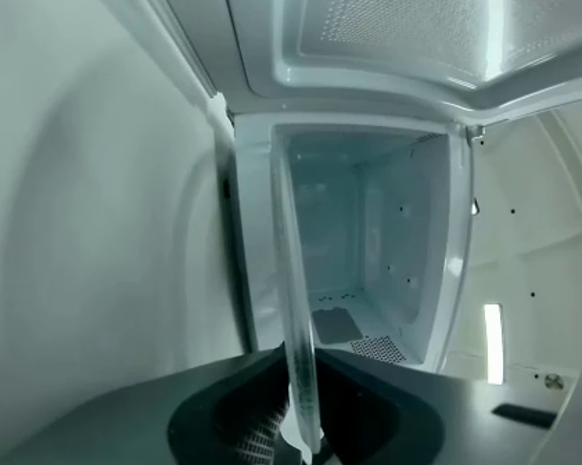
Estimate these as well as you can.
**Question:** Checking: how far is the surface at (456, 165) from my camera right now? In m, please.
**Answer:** 0.169

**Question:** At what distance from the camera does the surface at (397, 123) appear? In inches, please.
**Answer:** 6.3

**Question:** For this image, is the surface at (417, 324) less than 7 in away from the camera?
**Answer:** no

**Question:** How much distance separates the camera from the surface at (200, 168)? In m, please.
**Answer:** 0.139

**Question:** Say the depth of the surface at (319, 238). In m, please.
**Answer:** 0.431

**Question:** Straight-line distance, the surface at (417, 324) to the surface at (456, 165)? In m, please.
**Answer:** 0.199

